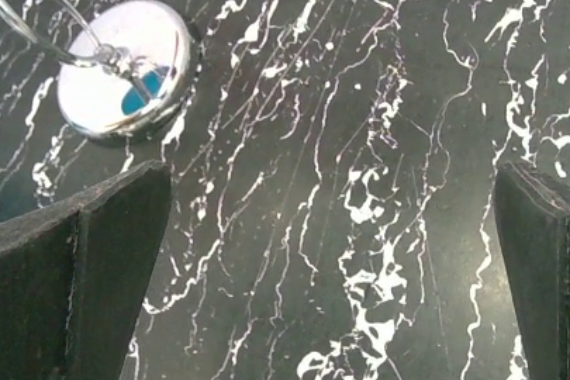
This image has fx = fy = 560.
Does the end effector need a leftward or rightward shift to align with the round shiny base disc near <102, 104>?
Left.
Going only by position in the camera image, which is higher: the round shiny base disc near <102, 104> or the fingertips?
The round shiny base disc near <102, 104>.
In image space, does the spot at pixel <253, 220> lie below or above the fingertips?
Below.
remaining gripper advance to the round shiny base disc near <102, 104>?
24.0 cm.
